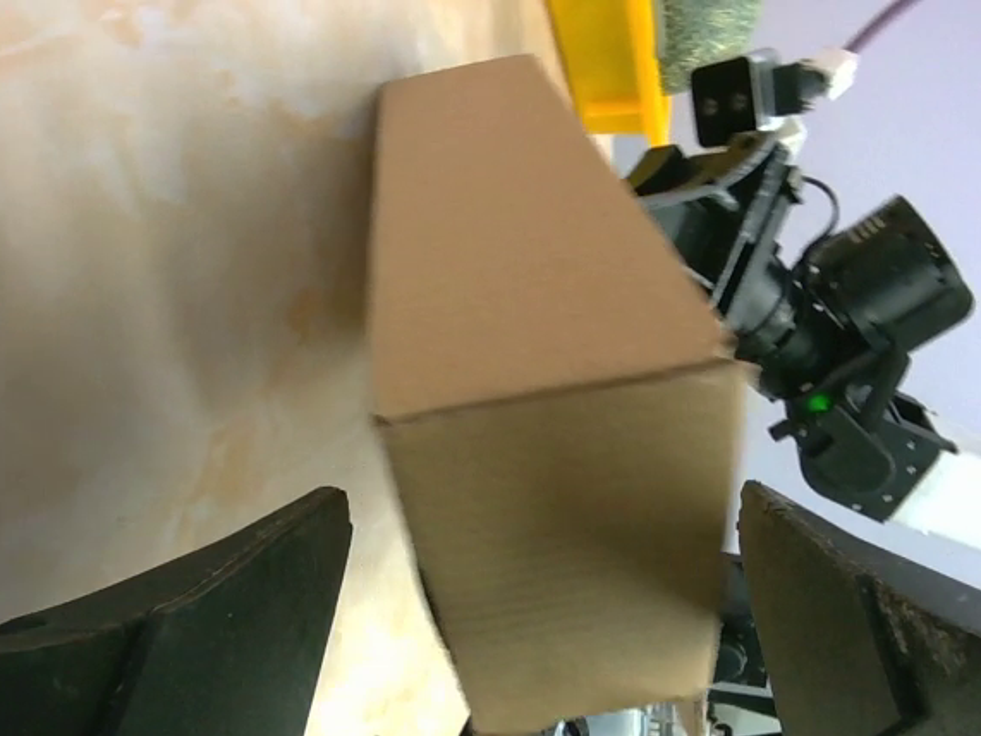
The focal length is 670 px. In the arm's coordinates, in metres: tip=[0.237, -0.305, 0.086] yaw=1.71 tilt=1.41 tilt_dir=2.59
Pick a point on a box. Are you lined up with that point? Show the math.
Box: pixel (559, 386)
Spot straight below the gripper: (252, 490)
Gap right in the image ≈ -0.056 m (as if seen from straight overhead; perspective puts the point's pixel right of the landing spot)
Gap up in the image ≈ 0.023 m
Image right, in the arm's axes = (cos(yaw), sin(yaw)) = (cos(1.71), sin(1.71)) = (-0.139, 0.990)
Image up, in the arm's axes = (-sin(yaw), cos(yaw)) = (-0.990, -0.139)
Move = gap right × image right + gap up × image up = -0.056 × (-0.139, 0.990) + 0.023 × (-0.990, -0.139) = (-0.015, -0.059) m
New position = tip + move = (0.237, -0.305) + (-0.015, -0.059) = (0.222, -0.364) m
Distance to move = √((-0.015)² + (-0.059)²) = 0.061 m
Lined up (within 0.02 m)? 0.061 ≥ 0.02, so no
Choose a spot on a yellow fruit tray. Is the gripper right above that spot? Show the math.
Yellow fruit tray: pixel (605, 38)
Spot straight below the gripper: (252, 490)
Gap right in the image ≈ 0.261 m
Gap up in the image ≈ 0.247 m
Image right, in the arm's axes = (cos(yaw), sin(yaw)) = (cos(1.71), sin(1.71)) = (-0.139, 0.990)
Image up, in the arm's axes = (-sin(yaw), cos(yaw)) = (-0.990, -0.139)
Move = gap right × image right + gap up × image up = 0.261 × (-0.139, 0.990) + 0.247 × (-0.990, -0.139) = (-0.281, 0.224) m
New position = tip + move = (0.237, -0.305) + (-0.281, 0.224) = (-0.044, -0.081) m
Distance to move = √((-0.281)² + 0.224²) = 0.359 m
Lined up (within 0.02 m)? 0.359 ≥ 0.02, so no
